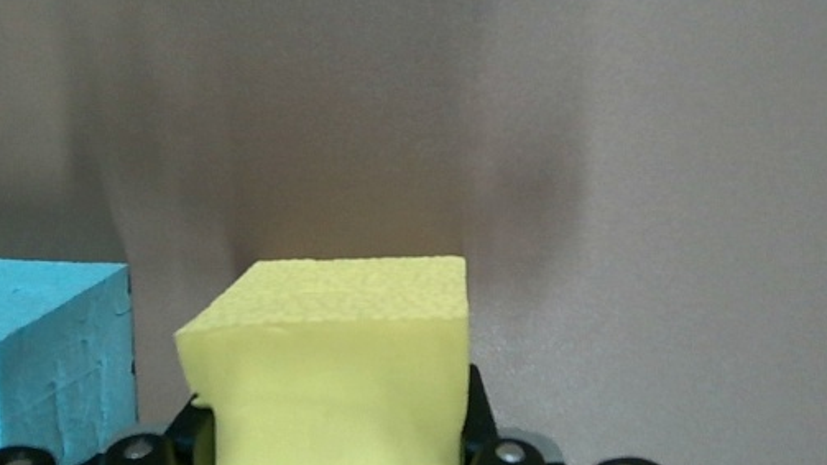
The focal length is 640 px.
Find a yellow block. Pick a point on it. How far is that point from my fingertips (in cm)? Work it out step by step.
Where the fingertips would meet: pixel (346, 416), depth: about 16.4 cm
Yellow block: pixel (328, 365), depth: about 12.2 cm
Forward = object depth - fingertip depth = 12.2 - 16.4 = -4.2 cm
Right of the fingertips: about -0.1 cm
Down from the fingertips: about -2.6 cm
Distance = sqrt(forward^2 + right^2 + down^2) = sqrt((-4.2)^2 + (-0.1)^2 + (-2.6)^2) = 4.9 cm
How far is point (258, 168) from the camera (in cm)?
18.1
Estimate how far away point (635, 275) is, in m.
0.177
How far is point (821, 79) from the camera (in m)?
0.166
